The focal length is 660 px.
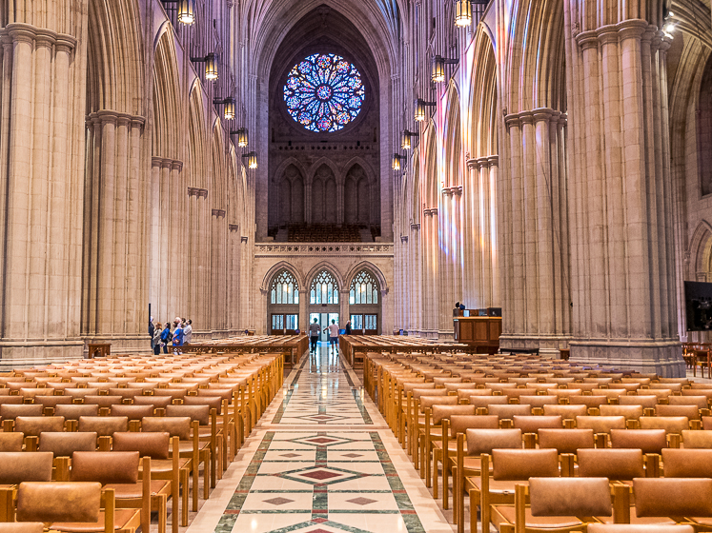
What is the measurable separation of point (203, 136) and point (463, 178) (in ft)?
35.3

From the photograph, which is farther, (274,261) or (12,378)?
(274,261)

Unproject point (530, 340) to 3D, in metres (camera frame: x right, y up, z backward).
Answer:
(4.40, -1.87, -17.12)

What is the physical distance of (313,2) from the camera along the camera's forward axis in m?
48.0

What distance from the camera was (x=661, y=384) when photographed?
26.1 feet

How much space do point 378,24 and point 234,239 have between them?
19542 mm

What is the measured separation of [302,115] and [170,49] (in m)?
30.2

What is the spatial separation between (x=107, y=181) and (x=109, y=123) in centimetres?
155

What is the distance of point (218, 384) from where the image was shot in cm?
799

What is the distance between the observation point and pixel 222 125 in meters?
32.4

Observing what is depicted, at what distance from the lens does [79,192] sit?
42.8 feet

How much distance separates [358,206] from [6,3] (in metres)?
39.0

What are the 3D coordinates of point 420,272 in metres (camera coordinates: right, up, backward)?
(3.31, -0.32, -34.39)

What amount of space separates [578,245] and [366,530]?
9.64 meters

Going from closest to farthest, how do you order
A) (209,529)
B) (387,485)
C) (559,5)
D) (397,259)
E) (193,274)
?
(209,529)
(387,485)
(559,5)
(193,274)
(397,259)

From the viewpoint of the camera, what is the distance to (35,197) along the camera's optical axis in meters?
12.1

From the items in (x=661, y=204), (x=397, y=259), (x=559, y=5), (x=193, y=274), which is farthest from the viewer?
(x=397, y=259)

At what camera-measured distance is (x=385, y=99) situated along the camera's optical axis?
4732cm

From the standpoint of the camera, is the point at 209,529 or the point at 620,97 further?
the point at 620,97

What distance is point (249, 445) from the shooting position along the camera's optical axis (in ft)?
27.2

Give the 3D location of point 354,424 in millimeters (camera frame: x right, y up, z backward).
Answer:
(-35, -2400, -10148)

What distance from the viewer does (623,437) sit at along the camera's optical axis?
4.63m
